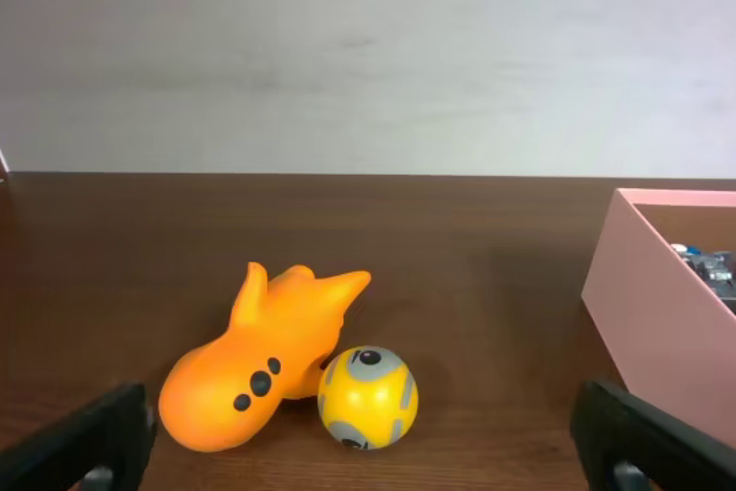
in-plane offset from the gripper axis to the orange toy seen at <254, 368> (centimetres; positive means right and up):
-6, -10
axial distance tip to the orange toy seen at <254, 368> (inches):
5
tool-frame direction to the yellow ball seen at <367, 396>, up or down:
down
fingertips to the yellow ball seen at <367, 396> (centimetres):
15
